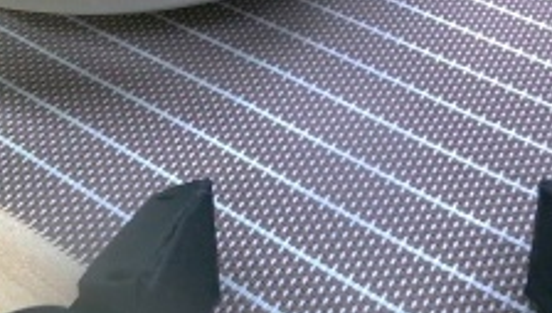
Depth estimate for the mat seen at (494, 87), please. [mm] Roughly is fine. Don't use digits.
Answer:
One hundred thirty millimetres.
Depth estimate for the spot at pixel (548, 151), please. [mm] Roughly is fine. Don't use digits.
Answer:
One hundred eighteen millimetres.
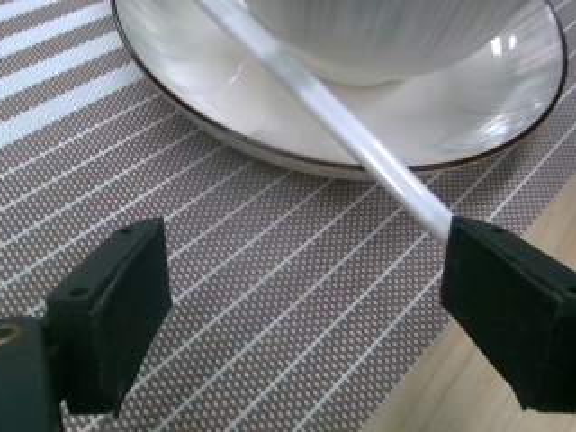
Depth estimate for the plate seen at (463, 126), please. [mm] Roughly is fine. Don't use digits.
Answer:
One hundred fifty-six millimetres.
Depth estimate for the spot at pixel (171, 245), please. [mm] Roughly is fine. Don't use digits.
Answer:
One hundred thirty millimetres.
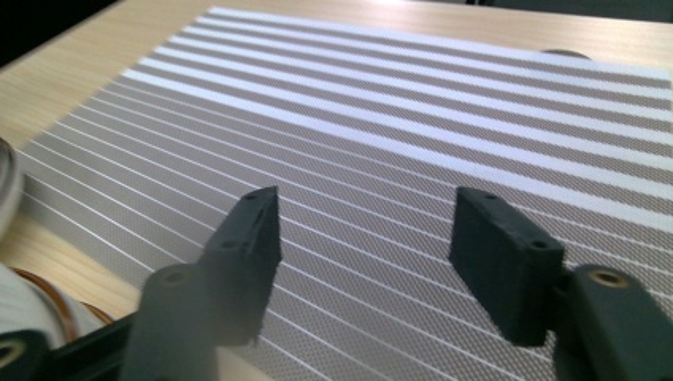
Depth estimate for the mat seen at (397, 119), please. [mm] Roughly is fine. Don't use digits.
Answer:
Two hundred fifty-five millimetres.
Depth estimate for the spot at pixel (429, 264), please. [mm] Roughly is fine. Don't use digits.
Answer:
One hundred eighty-three millimetres.
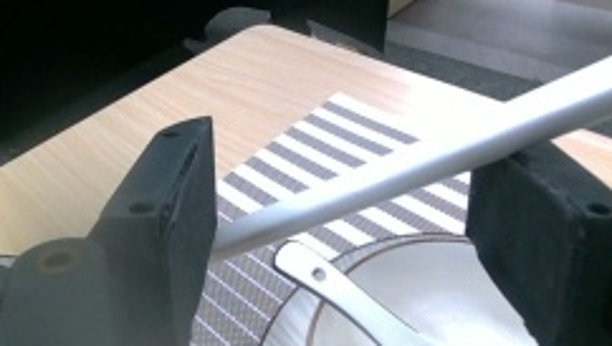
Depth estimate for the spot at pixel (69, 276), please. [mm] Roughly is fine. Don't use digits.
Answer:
Sixty-four millimetres.
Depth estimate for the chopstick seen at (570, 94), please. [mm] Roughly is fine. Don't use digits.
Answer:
Eighty-three millimetres.
